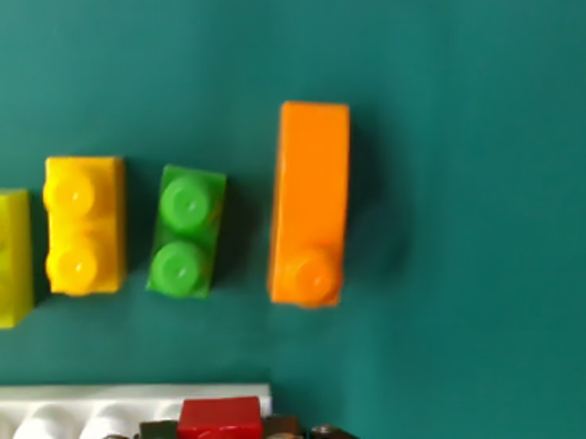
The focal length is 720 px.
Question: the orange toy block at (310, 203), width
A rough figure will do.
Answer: My estimate is 0.03 m.

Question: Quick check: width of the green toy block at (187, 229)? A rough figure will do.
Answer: Approximately 0.03 m.

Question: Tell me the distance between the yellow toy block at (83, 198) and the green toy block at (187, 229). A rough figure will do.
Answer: ~0.05 m

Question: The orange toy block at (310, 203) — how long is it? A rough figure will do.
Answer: Approximately 0.10 m.

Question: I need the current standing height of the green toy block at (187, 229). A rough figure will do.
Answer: It's 0.04 m tall.

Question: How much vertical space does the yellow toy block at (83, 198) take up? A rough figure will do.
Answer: Its top is 0.06 m up.

